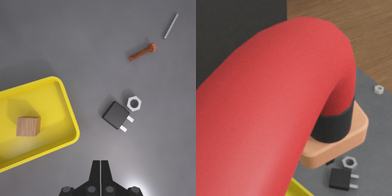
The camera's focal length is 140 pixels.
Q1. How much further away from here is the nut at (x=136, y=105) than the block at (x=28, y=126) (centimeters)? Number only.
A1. 5.6

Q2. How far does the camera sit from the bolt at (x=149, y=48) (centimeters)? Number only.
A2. 25.8

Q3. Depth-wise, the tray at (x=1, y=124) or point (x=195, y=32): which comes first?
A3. tray at (x=1, y=124)

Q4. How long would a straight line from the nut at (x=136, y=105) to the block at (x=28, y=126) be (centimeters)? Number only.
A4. 18.7

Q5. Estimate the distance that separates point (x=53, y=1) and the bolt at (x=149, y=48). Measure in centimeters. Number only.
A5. 19.5

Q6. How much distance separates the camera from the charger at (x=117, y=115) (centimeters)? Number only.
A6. 24.1

